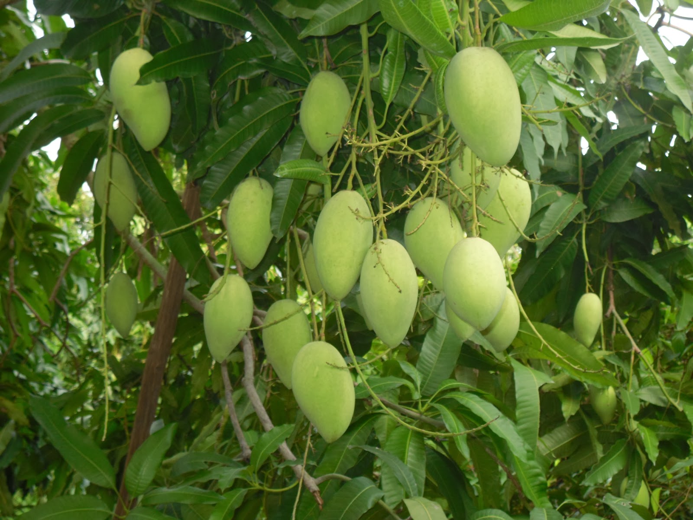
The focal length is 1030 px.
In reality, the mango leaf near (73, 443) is 5 centimeters wide.
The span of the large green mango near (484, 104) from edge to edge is 7 centimeters.
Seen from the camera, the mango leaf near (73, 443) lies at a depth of 156 centimeters.
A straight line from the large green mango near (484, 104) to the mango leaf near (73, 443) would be 89 centimeters long.
